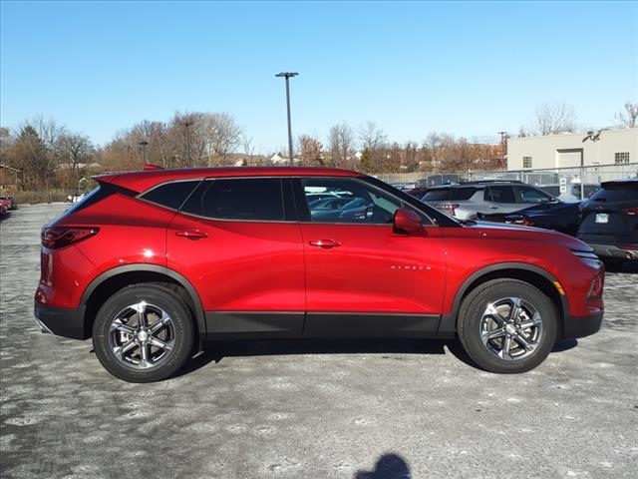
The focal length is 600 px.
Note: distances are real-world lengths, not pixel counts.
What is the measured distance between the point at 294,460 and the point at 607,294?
640 centimetres

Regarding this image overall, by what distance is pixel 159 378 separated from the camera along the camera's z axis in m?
4.87

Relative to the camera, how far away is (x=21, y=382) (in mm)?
4988

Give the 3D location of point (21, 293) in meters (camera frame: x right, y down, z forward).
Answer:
(-4.61, 0.84, 9.34)

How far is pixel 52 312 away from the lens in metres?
4.80

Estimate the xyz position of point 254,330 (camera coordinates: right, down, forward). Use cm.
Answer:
(-51, 73, 482)

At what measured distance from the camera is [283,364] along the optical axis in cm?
533

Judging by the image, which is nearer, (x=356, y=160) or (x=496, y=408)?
(x=496, y=408)

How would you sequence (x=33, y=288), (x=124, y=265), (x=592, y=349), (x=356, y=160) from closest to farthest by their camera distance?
(x=124, y=265) → (x=592, y=349) → (x=33, y=288) → (x=356, y=160)

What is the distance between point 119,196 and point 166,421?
189 cm

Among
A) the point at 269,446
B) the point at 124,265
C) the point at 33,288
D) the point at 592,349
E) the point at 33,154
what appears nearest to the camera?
the point at 269,446

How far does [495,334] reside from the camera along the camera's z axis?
4906mm

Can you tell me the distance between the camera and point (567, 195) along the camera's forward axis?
24.8m

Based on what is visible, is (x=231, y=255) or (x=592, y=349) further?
(x=592, y=349)

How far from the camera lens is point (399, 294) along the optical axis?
15.8 ft

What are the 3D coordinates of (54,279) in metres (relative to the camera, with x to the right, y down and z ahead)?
(-2.10, 0.32, 4.79)

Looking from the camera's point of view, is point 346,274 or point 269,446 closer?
point 269,446

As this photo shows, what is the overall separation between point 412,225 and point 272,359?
1.83m

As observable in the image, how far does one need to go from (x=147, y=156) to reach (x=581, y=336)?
6460 cm

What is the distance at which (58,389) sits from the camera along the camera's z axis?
15.7 ft

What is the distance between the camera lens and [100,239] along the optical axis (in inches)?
185

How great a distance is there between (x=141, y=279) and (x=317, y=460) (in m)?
2.23

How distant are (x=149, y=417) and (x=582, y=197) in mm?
22033
